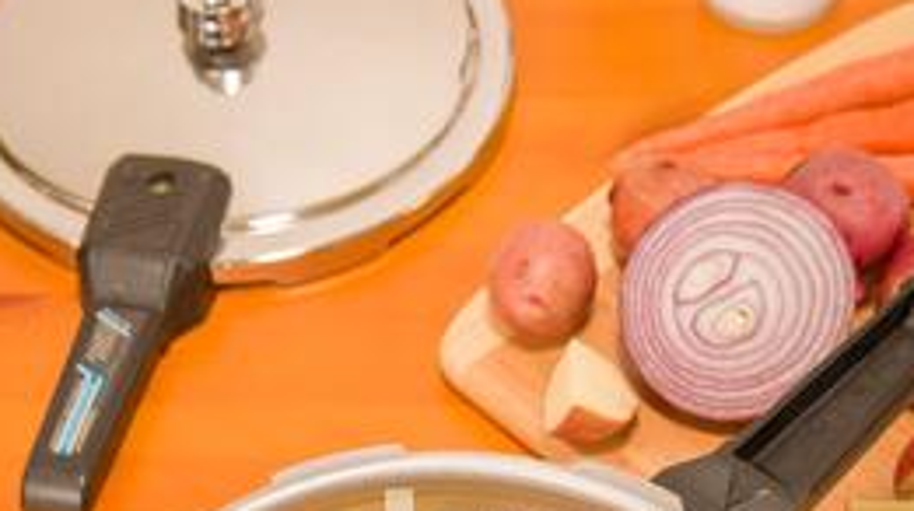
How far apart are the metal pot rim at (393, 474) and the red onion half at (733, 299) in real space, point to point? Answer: Roughly 20.1 cm.
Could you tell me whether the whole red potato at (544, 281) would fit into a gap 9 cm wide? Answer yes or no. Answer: Yes.
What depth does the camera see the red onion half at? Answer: Roughly 119.5 cm.
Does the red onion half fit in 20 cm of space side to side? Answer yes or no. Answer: Yes.
